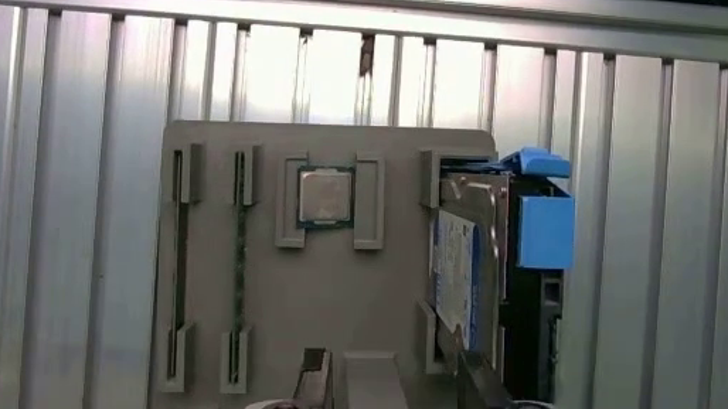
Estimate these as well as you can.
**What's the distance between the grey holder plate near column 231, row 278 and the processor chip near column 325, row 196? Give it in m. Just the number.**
0.078

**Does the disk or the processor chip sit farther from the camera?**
processor chip

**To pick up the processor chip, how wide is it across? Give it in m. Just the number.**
0.031

